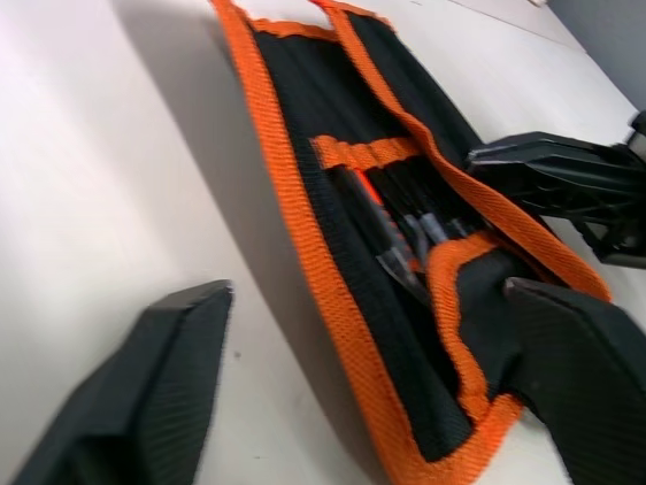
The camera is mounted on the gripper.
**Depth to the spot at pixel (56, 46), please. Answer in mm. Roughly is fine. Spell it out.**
One hundred twenty-eight millimetres.

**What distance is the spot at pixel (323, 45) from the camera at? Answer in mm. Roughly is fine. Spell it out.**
One hundred ninety-six millimetres.

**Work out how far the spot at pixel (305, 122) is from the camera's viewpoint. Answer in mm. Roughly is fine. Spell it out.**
One hundred fifty-four millimetres.

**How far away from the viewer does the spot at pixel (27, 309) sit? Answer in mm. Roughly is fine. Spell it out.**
Eighty-eight millimetres.

